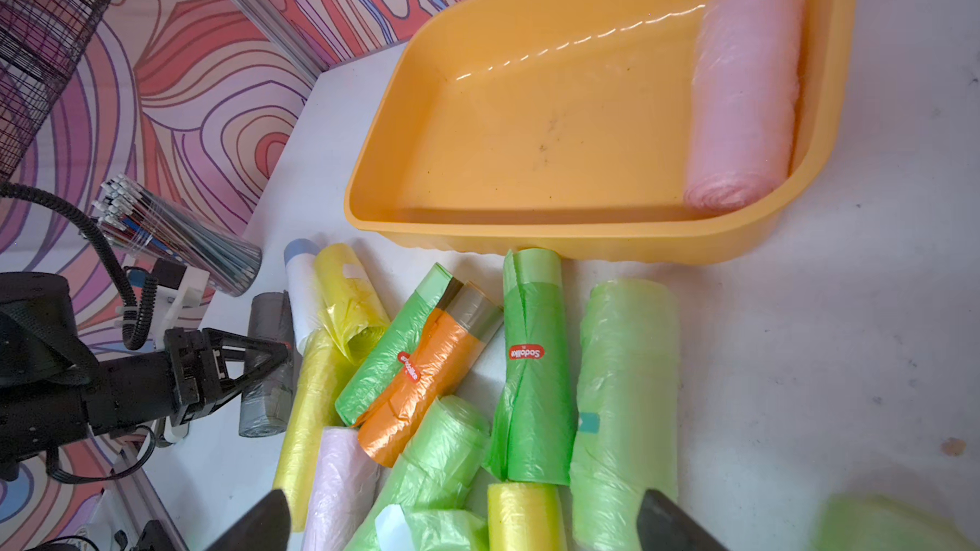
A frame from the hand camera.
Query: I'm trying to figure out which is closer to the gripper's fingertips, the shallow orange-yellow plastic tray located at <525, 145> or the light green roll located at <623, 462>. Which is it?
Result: light green roll
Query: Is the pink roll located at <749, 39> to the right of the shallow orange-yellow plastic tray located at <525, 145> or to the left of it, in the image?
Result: right
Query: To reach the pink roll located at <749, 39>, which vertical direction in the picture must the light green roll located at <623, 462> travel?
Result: up
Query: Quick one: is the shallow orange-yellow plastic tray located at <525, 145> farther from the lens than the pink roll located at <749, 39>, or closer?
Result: farther
